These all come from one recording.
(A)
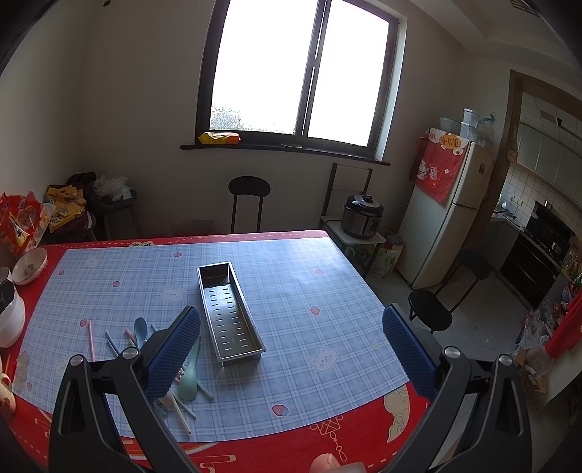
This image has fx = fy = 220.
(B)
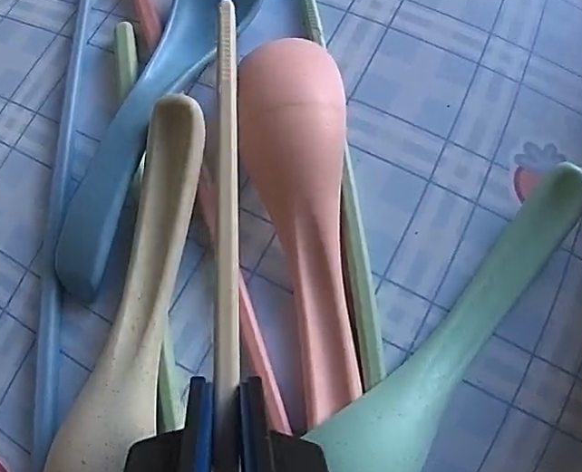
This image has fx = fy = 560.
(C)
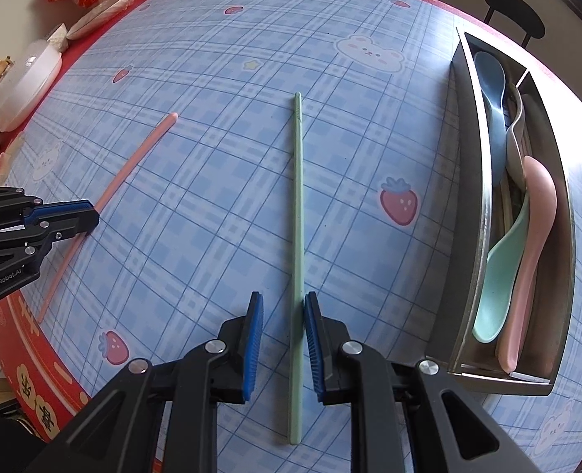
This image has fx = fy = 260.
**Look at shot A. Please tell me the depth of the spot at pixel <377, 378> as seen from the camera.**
39.5 centimetres

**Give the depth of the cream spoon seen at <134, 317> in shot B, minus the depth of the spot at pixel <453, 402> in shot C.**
9.8 centimetres

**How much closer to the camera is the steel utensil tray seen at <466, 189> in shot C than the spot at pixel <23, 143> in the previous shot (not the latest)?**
6.1 centimetres

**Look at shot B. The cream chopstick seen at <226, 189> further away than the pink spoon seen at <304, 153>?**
no

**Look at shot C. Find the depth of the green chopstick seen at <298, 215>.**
14.3 centimetres

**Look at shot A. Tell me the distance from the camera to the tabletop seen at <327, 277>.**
67.0 centimetres

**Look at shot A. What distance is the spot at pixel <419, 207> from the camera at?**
167.2 centimetres

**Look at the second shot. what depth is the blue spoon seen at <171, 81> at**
16.9 centimetres

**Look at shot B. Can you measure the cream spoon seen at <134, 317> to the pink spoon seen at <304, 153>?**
6.6 centimetres

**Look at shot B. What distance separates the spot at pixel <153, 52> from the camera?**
18.9 centimetres

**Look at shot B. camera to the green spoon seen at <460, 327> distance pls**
15.0 centimetres

